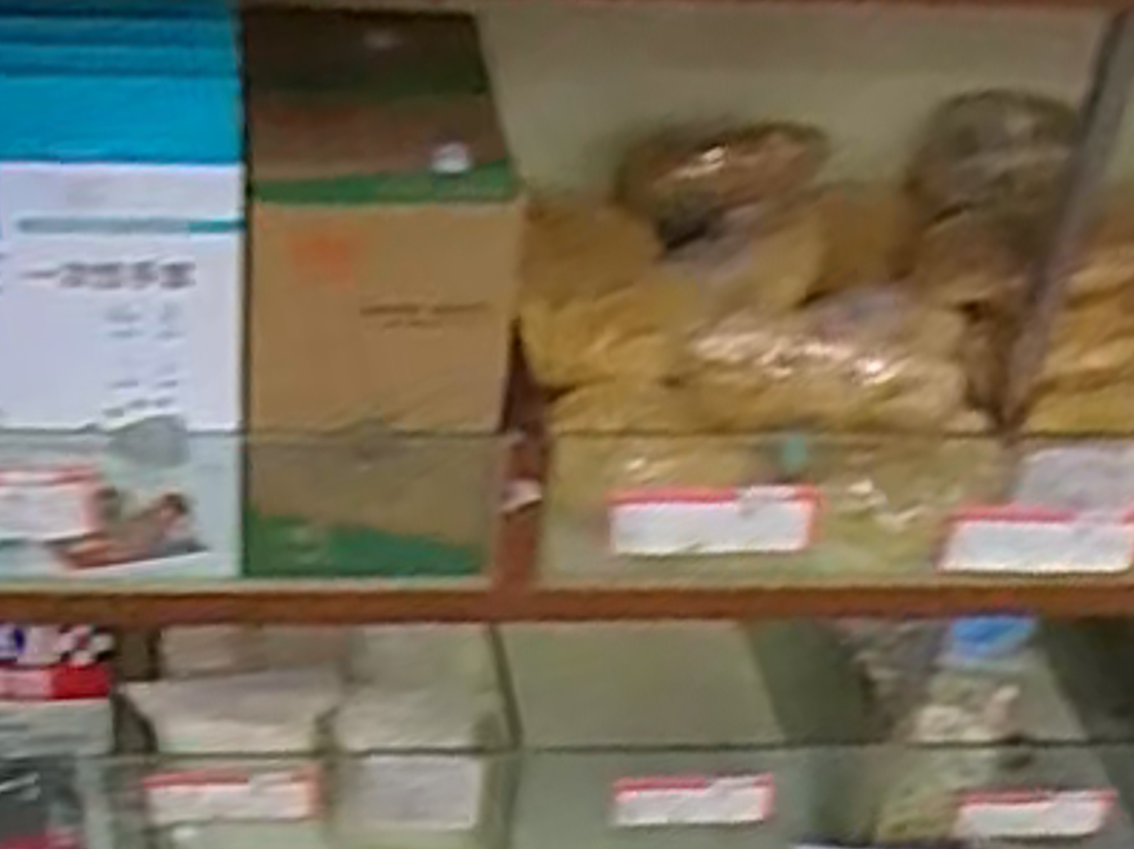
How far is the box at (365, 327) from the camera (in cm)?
74.9
